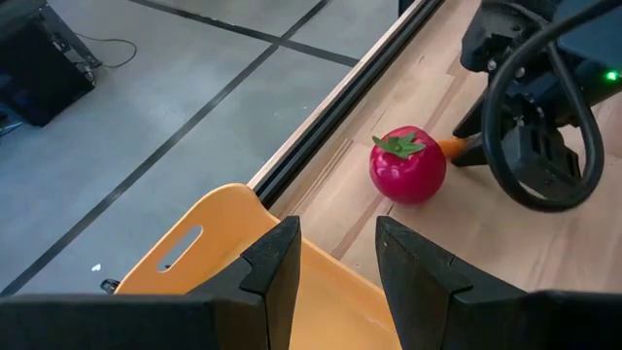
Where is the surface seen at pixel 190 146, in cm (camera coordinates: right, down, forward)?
(-67.8, -17.3, 173.1)

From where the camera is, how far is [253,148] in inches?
63.77

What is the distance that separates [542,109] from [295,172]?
0.227 meters

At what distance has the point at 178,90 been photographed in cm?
205.9

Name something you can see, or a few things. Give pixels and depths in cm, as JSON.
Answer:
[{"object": "yellow-orange basket", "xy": [194, 254], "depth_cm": 27.0}]

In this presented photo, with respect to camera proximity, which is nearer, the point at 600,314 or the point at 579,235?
the point at 600,314

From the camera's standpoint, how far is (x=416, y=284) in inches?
2.90

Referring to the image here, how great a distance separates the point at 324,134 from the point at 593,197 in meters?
0.258

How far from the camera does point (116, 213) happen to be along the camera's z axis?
1572 mm

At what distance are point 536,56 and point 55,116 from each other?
9.197ft

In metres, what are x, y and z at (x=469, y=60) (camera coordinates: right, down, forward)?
(0.113, -0.084, 0.226)

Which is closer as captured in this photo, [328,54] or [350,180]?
[350,180]

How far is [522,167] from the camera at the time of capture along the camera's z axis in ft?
0.640

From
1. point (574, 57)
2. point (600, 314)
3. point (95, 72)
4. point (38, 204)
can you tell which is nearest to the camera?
point (600, 314)

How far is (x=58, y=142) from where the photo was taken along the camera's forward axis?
6.600ft

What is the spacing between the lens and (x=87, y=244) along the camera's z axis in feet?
4.919

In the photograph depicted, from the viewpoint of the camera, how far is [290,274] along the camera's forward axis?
8.0 cm

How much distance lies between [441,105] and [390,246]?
0.322 m
